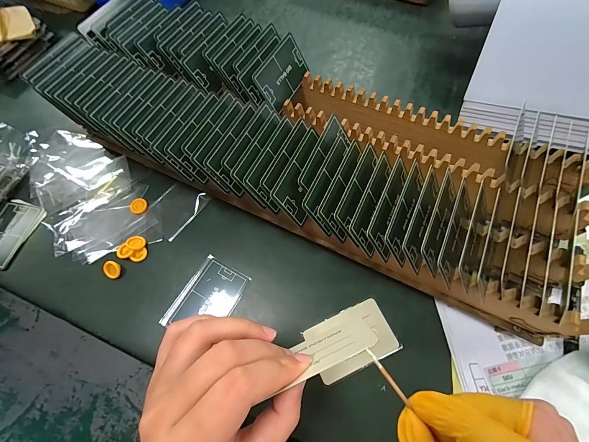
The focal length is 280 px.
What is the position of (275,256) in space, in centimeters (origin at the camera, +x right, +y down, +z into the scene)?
(-2.3, 4.1, 32.9)

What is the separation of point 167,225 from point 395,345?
0.294 meters

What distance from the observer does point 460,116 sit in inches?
13.87

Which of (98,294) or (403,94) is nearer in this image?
(98,294)

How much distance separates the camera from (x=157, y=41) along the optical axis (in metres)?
0.323

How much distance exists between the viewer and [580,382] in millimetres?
246

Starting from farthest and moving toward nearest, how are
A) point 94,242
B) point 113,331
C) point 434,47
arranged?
point 434,47 > point 94,242 > point 113,331

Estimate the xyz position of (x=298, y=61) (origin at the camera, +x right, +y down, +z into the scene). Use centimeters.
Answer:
(0.4, -19.0, 33.5)

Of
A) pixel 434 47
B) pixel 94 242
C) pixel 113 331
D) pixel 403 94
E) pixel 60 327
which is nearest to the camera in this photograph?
pixel 113 331

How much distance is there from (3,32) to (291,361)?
67.0 cm

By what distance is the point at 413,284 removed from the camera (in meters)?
0.290

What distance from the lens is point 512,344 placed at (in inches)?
11.05

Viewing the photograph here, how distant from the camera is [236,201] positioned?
33.7cm

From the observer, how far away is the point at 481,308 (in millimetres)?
276

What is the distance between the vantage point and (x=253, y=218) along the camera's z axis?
34.4 centimetres

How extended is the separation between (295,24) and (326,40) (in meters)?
0.073

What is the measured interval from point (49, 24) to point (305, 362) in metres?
0.697

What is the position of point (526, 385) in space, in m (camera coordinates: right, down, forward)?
(0.217, 0.154, 0.263)

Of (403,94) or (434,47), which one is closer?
(403,94)

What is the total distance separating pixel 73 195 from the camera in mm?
359

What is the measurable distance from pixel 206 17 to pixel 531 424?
1.478 ft

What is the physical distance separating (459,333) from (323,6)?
569 millimetres
